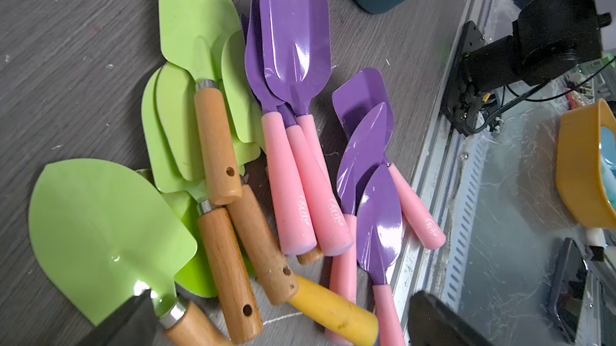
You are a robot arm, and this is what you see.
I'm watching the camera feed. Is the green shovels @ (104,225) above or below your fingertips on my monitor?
above
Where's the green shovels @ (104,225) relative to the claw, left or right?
left
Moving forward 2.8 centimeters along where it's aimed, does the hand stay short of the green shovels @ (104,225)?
yes
